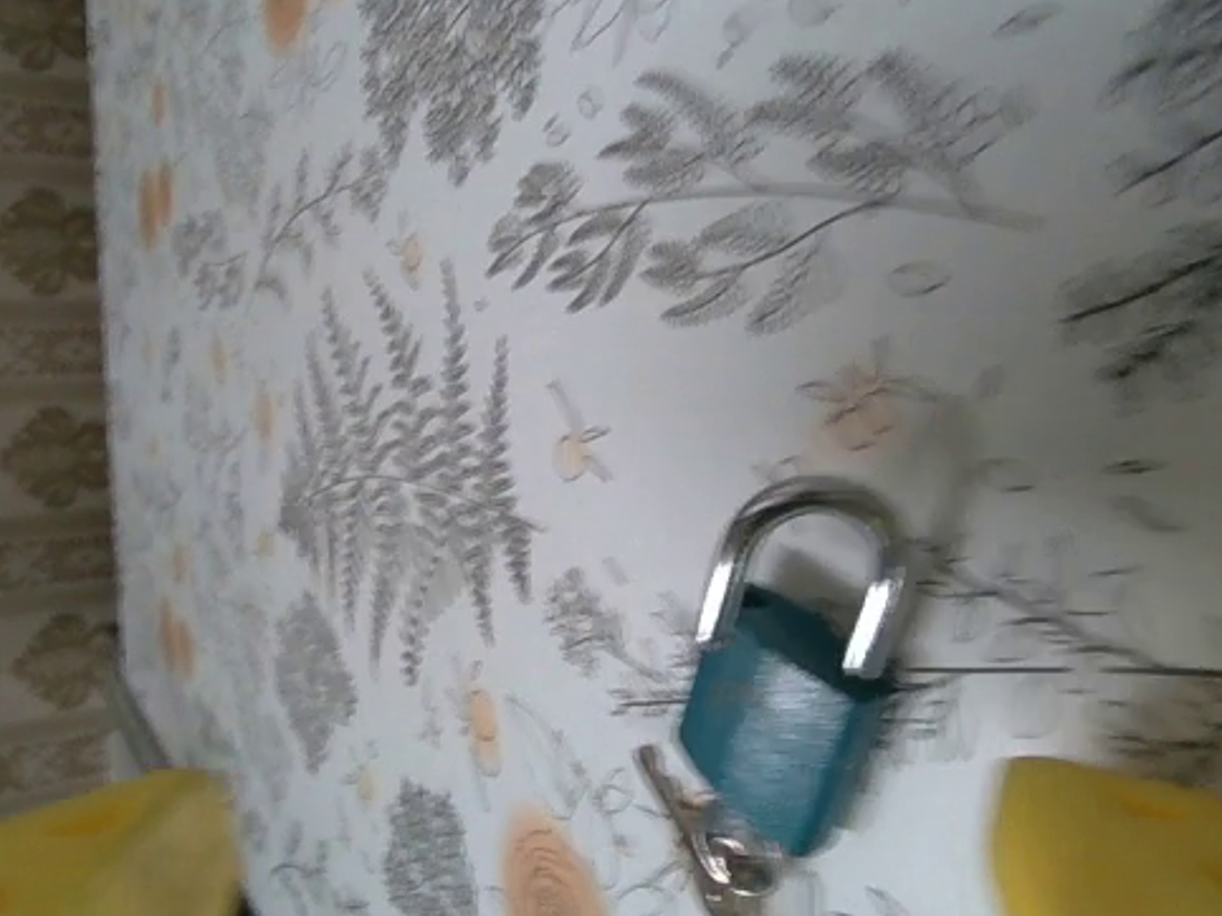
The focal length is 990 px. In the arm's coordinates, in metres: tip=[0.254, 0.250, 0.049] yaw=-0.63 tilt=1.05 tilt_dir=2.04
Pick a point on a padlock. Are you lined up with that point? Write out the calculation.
Padlock: at (790, 689)
Going straight down, the gripper lands at: (851, 741)
Gap right in the image ≈ -0.007 m
Gap up in the image ≈ 0.005 m
Image right, in the arm's axes = (cos(yaw), sin(yaw)) = (cos(-0.63), sin(-0.63)) = (0.808, -0.589)
Image up, in the arm's axes = (-sin(yaw), cos(yaw)) = (0.589, 0.808)
Move = gap right × image right + gap up × image up = -0.007 × (0.808, -0.589) + 0.005 × (0.589, 0.808) = (-0.003, 0.008) m
New position = tip + move = (0.254, 0.250) + (-0.003, 0.008) = (0.251, 0.258) m
Length of the move = √((-0.003)² + 0.008²) = 0.009 m
Lined up (within 0.02 m)? 0.009 < 0.02, so yes
